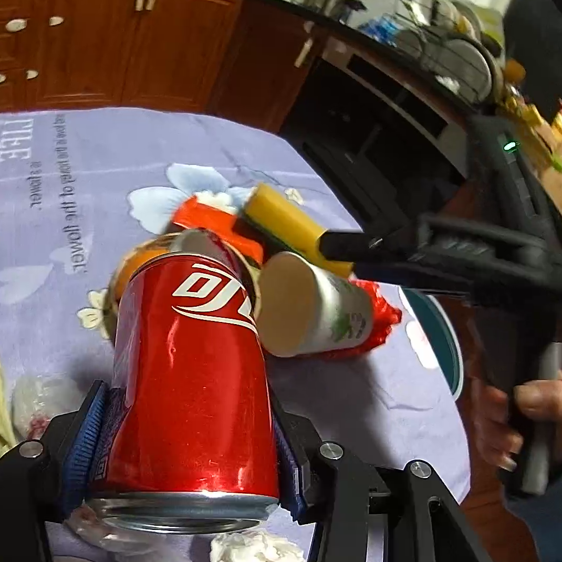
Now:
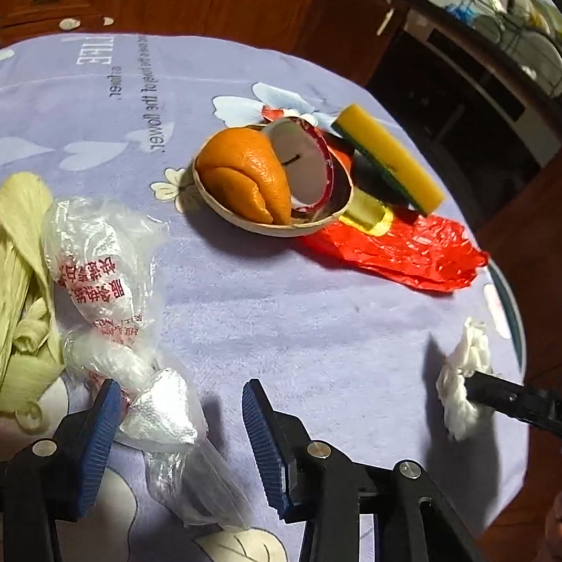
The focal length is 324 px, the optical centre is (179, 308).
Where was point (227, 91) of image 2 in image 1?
[142, 181]
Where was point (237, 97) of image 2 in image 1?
[152, 187]
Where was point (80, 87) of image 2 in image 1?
[2, 195]
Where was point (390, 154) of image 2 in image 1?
[300, 236]
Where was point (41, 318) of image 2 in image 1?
hidden
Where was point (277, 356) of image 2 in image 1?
hidden
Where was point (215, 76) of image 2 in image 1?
[130, 163]
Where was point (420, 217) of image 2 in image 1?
hidden
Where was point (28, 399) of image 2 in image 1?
hidden
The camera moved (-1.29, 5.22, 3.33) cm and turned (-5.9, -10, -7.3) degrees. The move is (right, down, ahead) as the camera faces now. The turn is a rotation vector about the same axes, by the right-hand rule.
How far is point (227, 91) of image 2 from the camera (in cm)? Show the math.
Match in image 1: (142, 181)
Lens distortion: too large to triangulate
Depth by eye ≈ 26.7 cm
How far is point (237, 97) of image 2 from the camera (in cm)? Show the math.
Match in image 1: (152, 187)
Lens distortion: too large to triangulate
Depth by eye ≈ 26.5 cm
